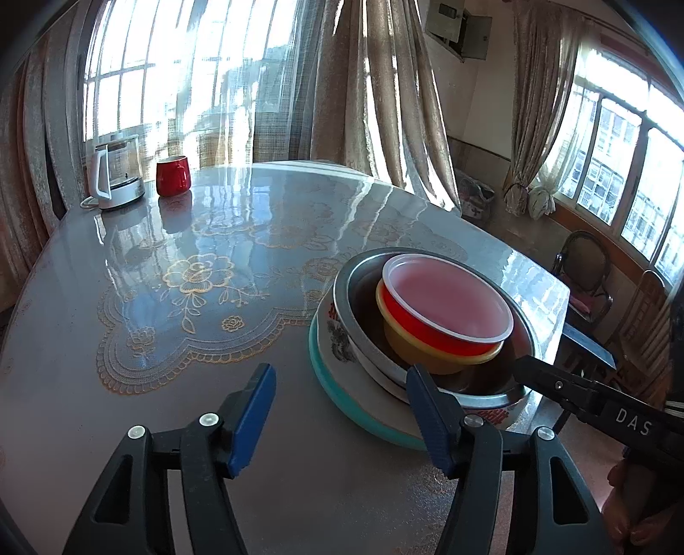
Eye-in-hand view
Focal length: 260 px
**Question:** How distant is the yellow bowl at <411, 342> from the red bowl at <449, 299>? Answer in a sentence.
**Answer:** My estimate is 7.7 cm.

**Question:** ok so the steel basin at <355, 278> and the teal plate at <334, 384>, which one is further away from the camera in this shot
Answer in a sentence.
**Answer:** The steel basin is the farther one.

**Question:** Distance, the teal plate at <334, 384> to pixel <351, 393>? Tell me briefly.
**Answer:** Somewhere around 2.3 cm.

